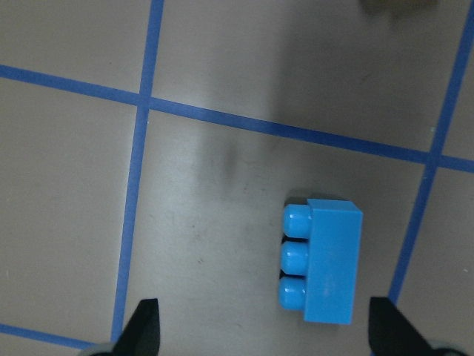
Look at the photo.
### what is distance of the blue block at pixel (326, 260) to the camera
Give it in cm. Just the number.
25.1

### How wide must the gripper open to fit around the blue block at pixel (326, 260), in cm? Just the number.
5.8

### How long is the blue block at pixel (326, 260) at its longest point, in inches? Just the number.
3.7

